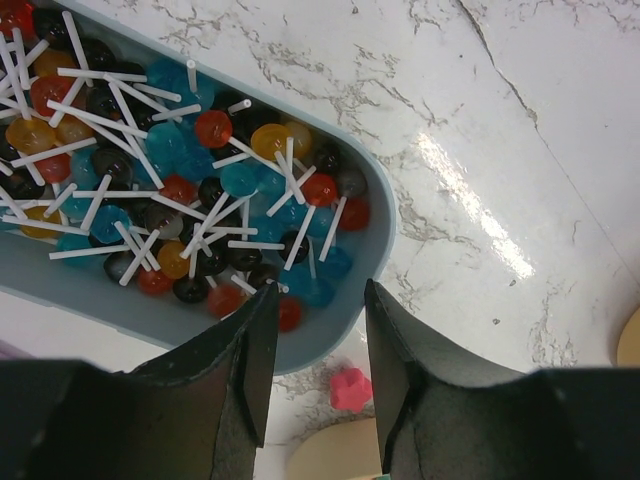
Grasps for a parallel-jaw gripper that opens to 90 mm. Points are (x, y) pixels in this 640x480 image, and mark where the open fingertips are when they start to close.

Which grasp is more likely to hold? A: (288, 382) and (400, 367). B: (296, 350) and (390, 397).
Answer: A

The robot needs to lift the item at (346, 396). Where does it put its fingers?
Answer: [[303, 376], [387, 384]]

